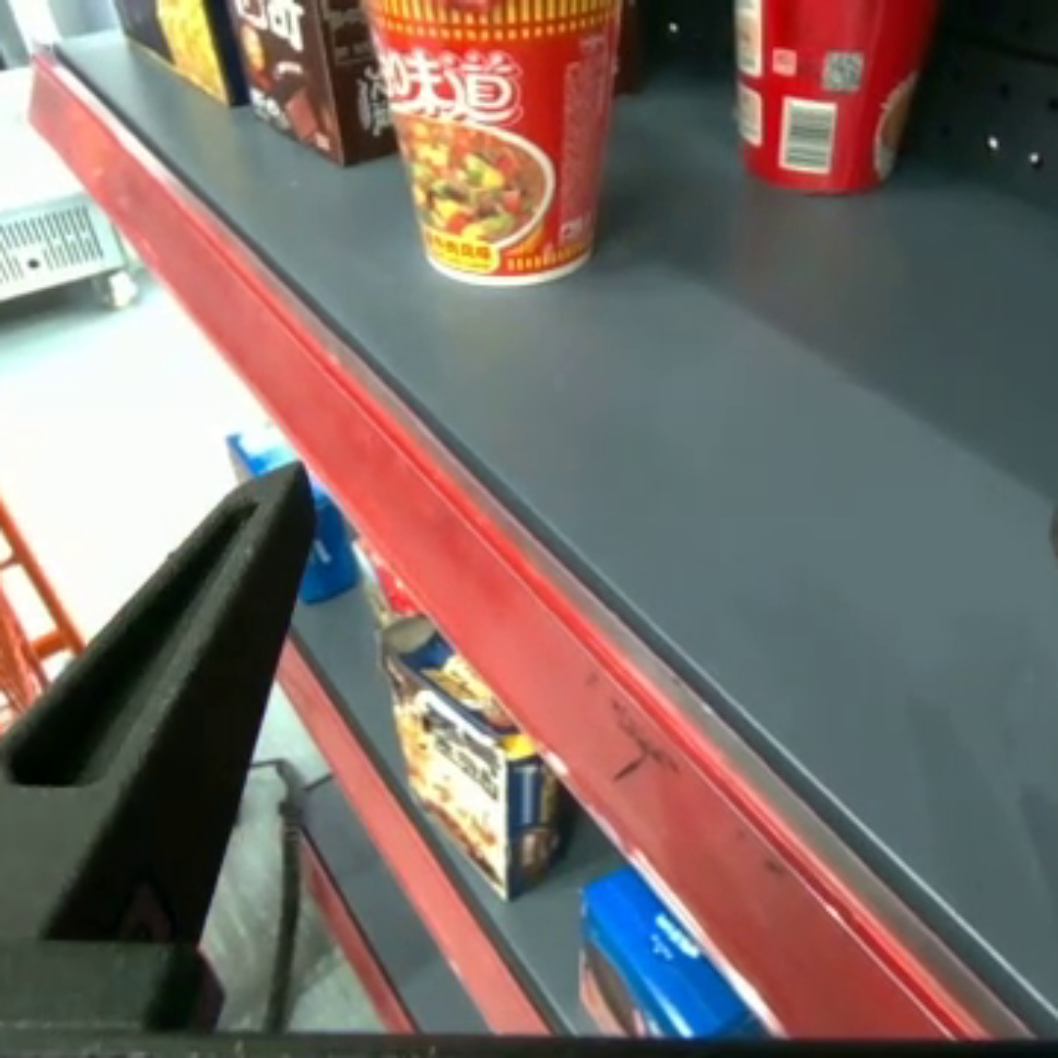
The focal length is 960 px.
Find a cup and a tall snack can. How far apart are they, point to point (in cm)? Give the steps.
Cup: pixel (833, 54), depth ≈ 41.9 cm
Tall snack can: pixel (498, 63), depth ≈ 33.2 cm
Difference in the image plane ≈ 14.3 cm
Depth difference = 41.9 − 33.2 = 8.7 cm
Distance = √(difference in the image plane² + depth difference²) = √(14.3² + 8.7²) = 16.7 cm
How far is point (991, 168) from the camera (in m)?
0.464
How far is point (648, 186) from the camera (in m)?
0.456
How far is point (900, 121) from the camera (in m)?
0.467
